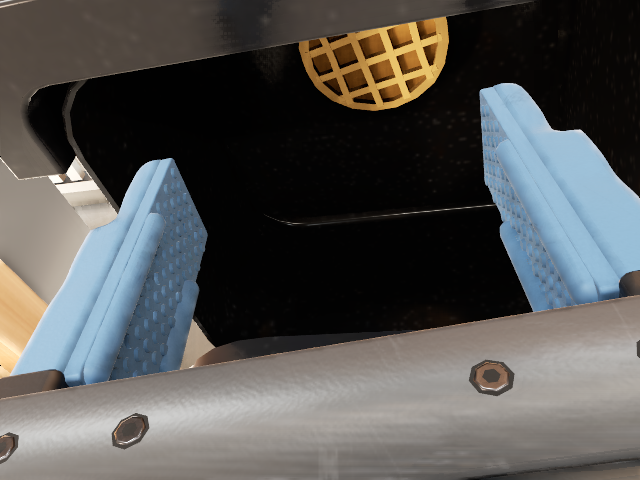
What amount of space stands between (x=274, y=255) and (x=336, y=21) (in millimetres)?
258

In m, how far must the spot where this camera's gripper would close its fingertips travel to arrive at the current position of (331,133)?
0.213

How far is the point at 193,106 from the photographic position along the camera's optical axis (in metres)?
0.328

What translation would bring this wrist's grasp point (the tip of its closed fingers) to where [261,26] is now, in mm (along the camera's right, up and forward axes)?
(-21, 44, 10)

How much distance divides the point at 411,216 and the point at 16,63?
0.285 m

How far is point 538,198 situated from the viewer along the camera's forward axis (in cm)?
9.9

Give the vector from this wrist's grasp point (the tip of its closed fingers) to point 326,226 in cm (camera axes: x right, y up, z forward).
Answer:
(0.2, -1.0, 26.7)

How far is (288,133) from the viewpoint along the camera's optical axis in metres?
0.362

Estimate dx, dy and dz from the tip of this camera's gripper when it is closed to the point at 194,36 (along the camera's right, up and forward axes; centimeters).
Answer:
(-4.2, 4.2, 1.4)

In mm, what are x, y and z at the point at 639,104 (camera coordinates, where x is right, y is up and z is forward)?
(120, 51, 204)

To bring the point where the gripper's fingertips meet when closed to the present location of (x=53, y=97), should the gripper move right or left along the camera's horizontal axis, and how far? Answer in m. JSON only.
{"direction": "left", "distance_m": 0.108}

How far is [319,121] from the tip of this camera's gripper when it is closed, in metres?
0.208

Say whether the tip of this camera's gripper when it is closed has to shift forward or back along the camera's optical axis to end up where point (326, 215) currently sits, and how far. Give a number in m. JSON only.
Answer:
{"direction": "forward", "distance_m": 0.266}

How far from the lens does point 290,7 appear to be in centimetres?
15.7

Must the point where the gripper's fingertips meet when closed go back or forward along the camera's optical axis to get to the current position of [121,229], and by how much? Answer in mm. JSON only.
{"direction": "back", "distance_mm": 29}

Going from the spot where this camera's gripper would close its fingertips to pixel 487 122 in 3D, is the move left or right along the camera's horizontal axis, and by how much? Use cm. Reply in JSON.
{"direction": "right", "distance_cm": 3.8}

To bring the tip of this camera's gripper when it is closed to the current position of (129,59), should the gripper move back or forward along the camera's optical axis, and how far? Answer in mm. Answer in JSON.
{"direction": "forward", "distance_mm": 22}

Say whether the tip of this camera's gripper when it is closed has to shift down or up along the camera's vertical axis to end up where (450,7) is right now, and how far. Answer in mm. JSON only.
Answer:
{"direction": "up", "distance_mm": 45}

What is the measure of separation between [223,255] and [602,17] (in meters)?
0.244

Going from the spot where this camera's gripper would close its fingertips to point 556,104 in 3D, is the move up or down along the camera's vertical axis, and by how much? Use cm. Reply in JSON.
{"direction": "up", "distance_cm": 6.1}
